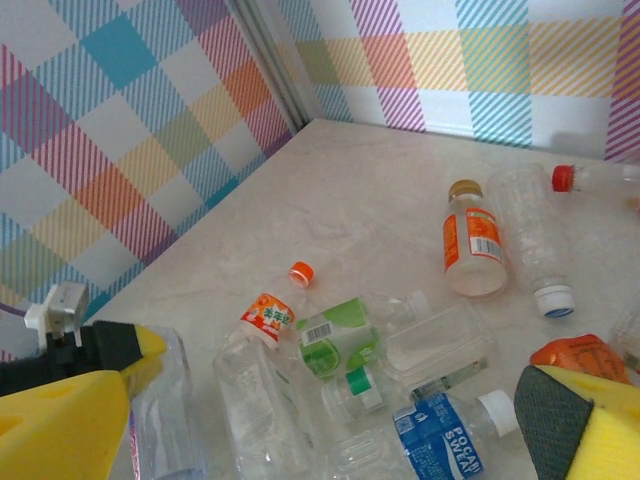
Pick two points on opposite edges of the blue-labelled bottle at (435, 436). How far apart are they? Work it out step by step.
Actual size ~ 14.3 cm
Opposite edges: (342, 442), (507, 433)
Apparent size = sqrt((507 - 342)**2 + (442 - 433)**2) = 165 px
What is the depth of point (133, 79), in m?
0.67
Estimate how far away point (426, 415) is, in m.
0.30
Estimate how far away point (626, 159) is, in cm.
46.6
